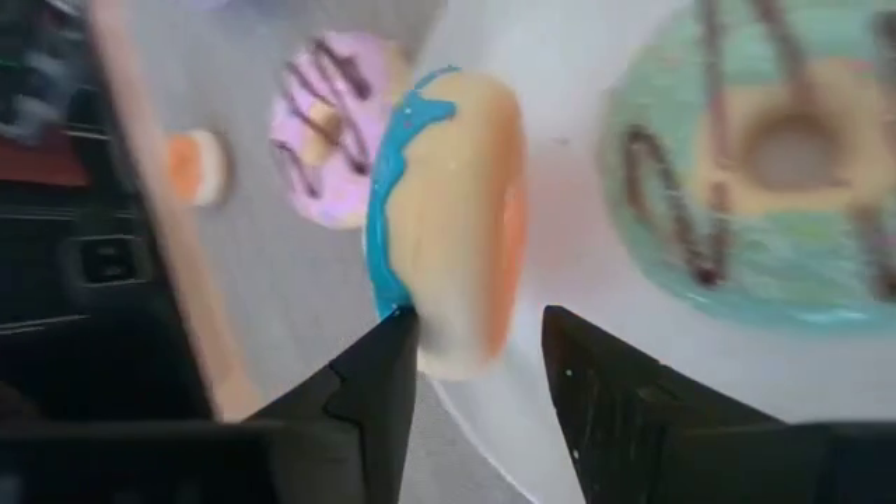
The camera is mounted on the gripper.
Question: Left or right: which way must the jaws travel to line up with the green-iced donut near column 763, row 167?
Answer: right

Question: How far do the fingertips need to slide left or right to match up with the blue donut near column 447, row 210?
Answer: left by 0.4 in

